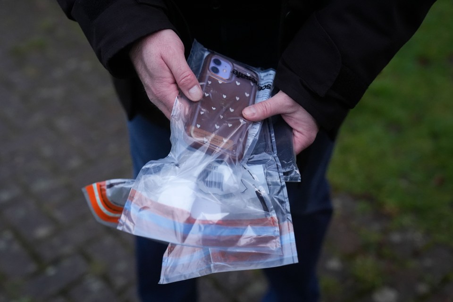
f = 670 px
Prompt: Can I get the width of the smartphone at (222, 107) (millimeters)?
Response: about 86 mm

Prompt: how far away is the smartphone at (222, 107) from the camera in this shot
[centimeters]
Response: about 100.1 cm

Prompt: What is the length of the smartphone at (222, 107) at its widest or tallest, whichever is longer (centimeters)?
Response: about 14.0 cm

